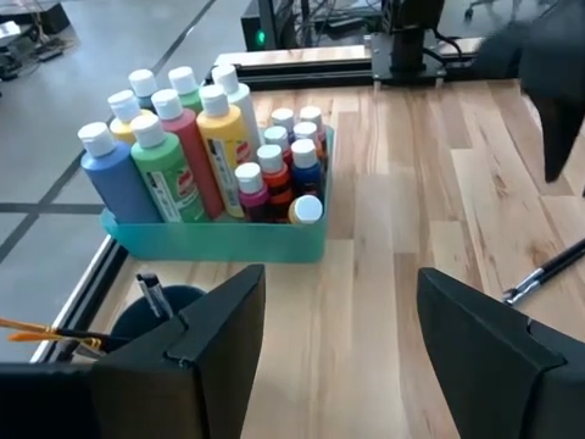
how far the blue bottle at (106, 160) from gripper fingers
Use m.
It measures 0.352 m.
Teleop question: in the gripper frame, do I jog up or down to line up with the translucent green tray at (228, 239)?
The gripper should go down.
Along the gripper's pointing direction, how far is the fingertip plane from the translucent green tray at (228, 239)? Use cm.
It's 29.7 cm.
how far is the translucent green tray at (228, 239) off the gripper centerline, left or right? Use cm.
It's 9.7 cm left.
